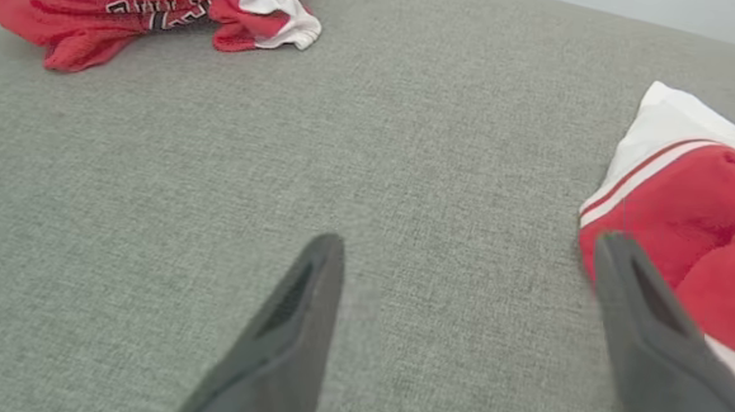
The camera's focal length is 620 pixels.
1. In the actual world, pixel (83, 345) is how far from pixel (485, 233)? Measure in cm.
13.8 cm
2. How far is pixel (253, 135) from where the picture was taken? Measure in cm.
27.1 cm
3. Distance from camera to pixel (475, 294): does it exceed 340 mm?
No
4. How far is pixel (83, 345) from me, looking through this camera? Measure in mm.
195 mm
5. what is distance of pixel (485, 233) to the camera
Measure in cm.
23.0 cm
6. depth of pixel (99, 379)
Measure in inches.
7.3 in
